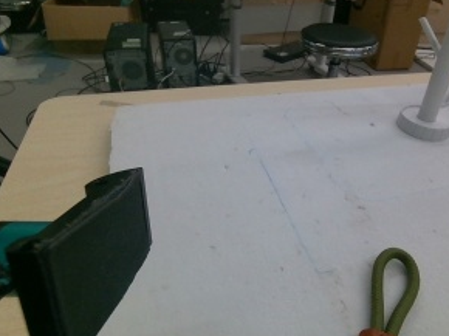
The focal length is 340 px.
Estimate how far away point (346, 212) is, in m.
0.27
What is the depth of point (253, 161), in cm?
31.0
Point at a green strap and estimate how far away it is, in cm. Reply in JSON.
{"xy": [392, 253], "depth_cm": 22.3}
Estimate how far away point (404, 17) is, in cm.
221.0
